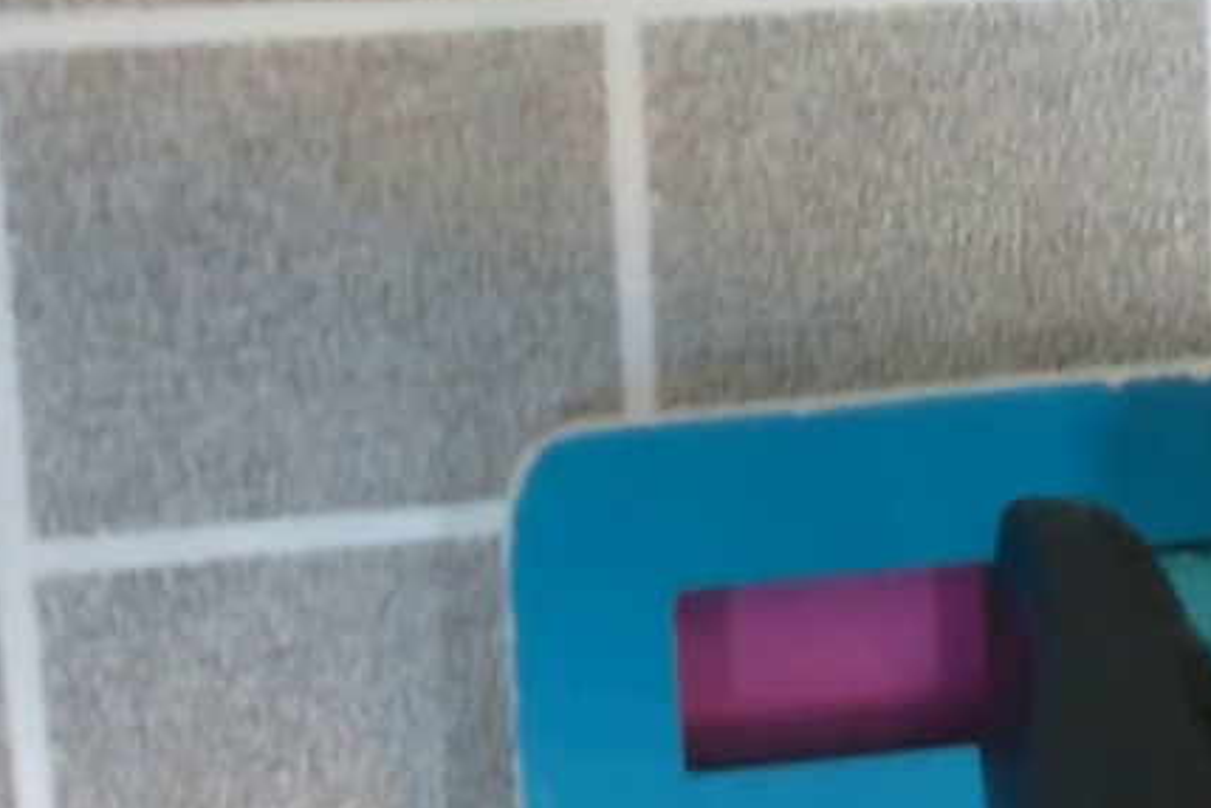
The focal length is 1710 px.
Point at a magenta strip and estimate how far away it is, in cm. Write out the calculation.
Position in the image: (839, 665)
Edges: (830, 578), (846, 756)
Size in the image = √((846 - 830)² + (756 - 578)²) = 179 px
Real size ≈ 1.4 cm
Distance from the camera = focal length · real size / size in the image = 1710 · 1.4 / 179 = 13.4 cm
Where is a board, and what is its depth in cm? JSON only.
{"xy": [602, 707], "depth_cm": 12.7}
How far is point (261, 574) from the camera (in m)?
0.128
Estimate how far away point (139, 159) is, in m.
0.126
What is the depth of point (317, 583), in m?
0.129
